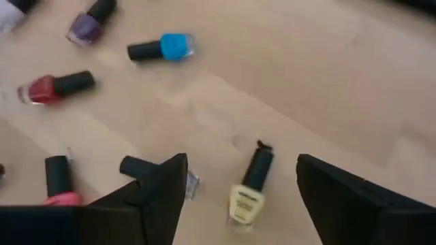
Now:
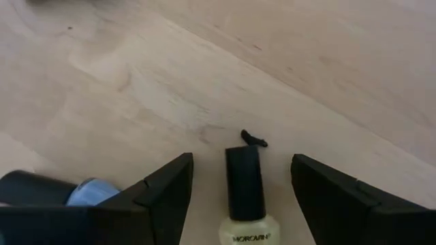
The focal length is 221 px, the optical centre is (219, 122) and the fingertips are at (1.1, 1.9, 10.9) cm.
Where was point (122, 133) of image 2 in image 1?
[187, 138]
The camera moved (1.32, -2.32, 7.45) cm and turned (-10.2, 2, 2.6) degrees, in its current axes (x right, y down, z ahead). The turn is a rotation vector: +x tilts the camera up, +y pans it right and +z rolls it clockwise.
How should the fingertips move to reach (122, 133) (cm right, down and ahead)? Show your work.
Same point in image 1: (187, 138)
Lens distortion: small
With the camera's turn undone = (187, 138) rotated by (10.2, -2, -2.6) degrees = (179, 100)
Parallax in x = 179 - 122 = 57 px
Pixels from centre = 179 - 219 = -40 px
Depth = (focal length × move right - pixels from centre × move ahead) / parallax = (221 × 1.32 - (-40) × 7.45) / 57 = (291.72 - (-298)) / 57 = 589.72 / 57 = 10.3 cm
Right of the camera = (x - centre x) × depth / focal length = (122 - 219) × 10.3 / 221 = -4.5 cm
Down from the camera = (y - centre y) × depth / focal length = (133 - 122) × 10.3 / 221 = 0.5 cm
From the fingertips = (right, down, depth) - fingertips = (-4.5, 0.5, 10.3) - (1.1, 1.9, 10.9) = (-5.6, -1.4, -0.6) cm
Between the fingers? no
